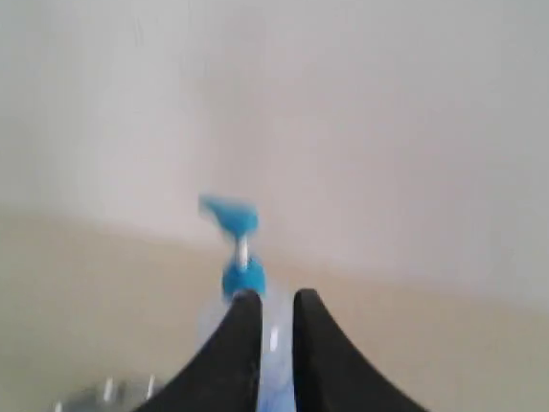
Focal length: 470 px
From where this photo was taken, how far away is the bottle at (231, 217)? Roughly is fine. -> ~11 inches.
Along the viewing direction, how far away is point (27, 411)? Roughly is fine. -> ~20 inches.
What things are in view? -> A clear bottle with a blue pump top, dark gripper fingers, a blurry grey object, a tan surface and a pale wall.
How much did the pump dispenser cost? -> Can't tell from the photo.
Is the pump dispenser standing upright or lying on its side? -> It is standing upright.
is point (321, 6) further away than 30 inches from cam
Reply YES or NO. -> NO.
